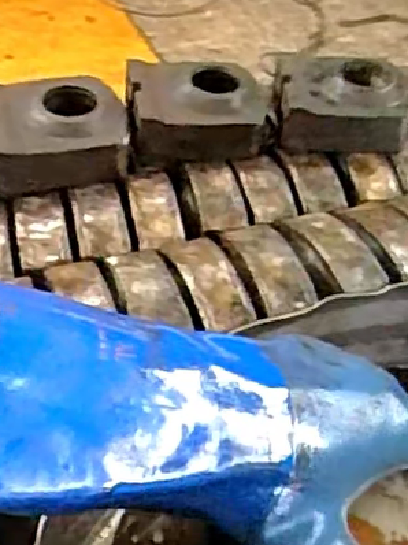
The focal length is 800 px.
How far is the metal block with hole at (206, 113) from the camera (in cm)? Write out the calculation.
Edges: (128, 108), (268, 108)
True size ≈ 19.9 cm
Size in the image = 268 − 128 = 140 px
Distance from the camera = focal length × true size / size in the image = 800 × 19.9 / 140 = 113.7 cm
